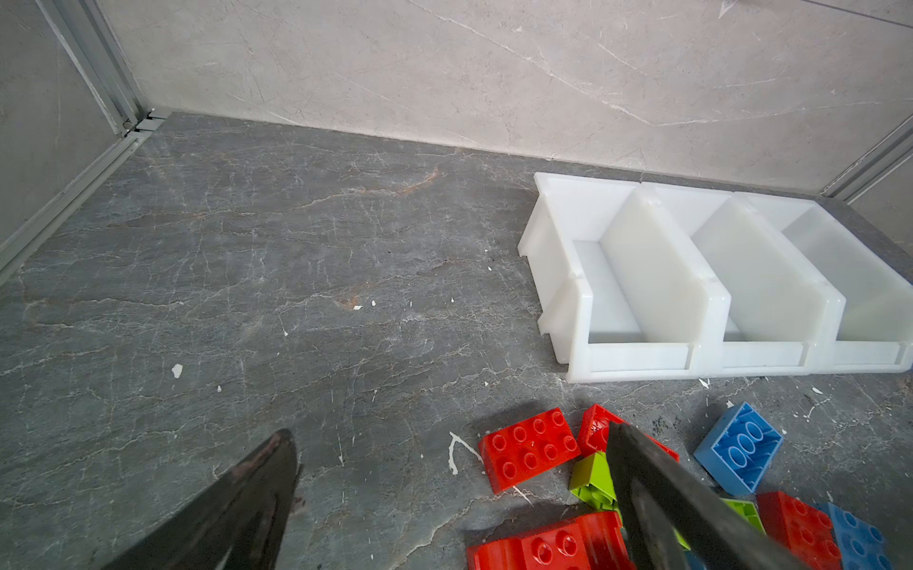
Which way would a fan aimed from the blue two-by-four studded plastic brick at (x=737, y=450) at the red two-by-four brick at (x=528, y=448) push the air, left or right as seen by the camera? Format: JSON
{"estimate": "left"}

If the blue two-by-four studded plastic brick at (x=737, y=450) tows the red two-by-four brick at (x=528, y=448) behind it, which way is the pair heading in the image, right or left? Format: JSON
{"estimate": "right"}

